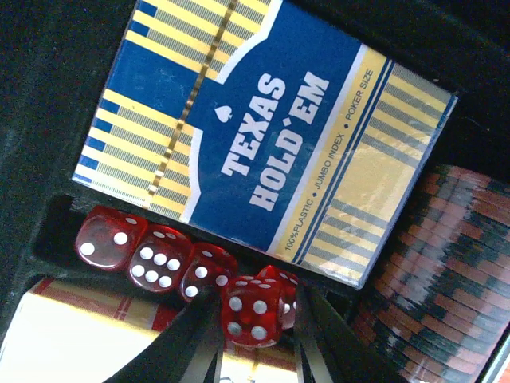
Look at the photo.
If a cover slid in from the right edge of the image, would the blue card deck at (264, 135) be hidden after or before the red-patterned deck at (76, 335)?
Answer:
before
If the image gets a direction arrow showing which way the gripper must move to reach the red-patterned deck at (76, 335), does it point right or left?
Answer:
left
